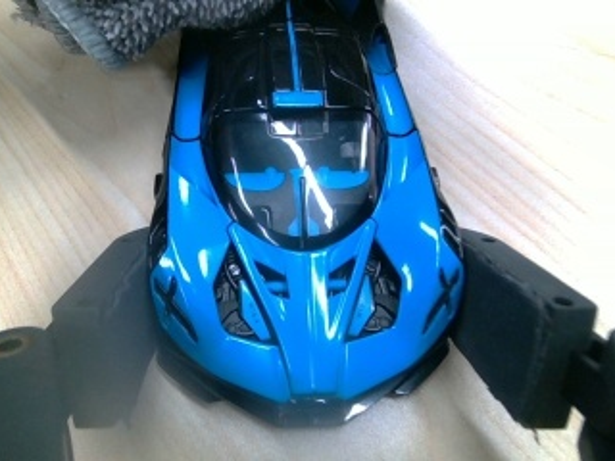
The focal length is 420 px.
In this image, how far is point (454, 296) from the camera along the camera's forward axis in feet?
0.260

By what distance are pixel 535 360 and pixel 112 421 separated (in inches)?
2.73

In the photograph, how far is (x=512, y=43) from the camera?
0.167 meters

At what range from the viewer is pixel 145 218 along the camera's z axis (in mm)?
116

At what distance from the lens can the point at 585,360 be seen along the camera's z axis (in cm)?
6.6

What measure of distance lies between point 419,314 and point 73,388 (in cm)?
6.5

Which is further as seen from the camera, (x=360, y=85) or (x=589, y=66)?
(x=589, y=66)

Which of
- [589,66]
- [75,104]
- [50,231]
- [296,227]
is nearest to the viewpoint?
[296,227]

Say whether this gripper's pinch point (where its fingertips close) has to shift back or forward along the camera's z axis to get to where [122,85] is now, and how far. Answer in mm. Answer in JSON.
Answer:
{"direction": "forward", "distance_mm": 29}

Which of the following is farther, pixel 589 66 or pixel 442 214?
pixel 589 66

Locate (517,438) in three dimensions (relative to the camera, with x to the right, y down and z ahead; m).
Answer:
(0.046, 0.046, 0.096)

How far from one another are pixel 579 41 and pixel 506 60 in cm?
3.4

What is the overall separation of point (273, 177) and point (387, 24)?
0.119m

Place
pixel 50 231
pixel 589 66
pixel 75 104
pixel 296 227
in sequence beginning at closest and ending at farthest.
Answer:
pixel 296 227
pixel 50 231
pixel 75 104
pixel 589 66

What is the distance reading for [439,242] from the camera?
8.0cm

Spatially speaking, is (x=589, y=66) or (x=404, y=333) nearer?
(x=404, y=333)

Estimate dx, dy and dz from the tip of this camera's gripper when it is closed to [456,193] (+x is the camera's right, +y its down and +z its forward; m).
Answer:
(0.046, -0.018, 0.016)

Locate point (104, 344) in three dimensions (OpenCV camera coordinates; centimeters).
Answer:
(-3.2, 1.8, 6.2)

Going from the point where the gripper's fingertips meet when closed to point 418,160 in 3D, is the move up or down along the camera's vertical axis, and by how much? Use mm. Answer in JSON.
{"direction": "up", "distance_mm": 21}

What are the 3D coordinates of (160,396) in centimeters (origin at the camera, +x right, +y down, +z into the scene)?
(-3.4, 3.8, 9.3)

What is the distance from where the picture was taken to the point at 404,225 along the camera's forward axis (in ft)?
0.275

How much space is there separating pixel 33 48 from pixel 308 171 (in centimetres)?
13.6

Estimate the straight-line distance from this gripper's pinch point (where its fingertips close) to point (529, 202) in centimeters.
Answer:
7.1

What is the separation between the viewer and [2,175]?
0.390 ft

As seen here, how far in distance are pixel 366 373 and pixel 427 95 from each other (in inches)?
4.12

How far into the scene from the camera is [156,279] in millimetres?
74

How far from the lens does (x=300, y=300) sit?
0.085 meters
